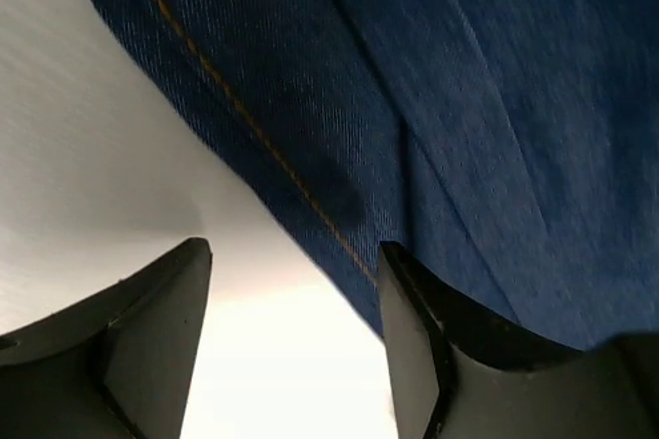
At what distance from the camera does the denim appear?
5.2 inches
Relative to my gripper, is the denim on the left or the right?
right
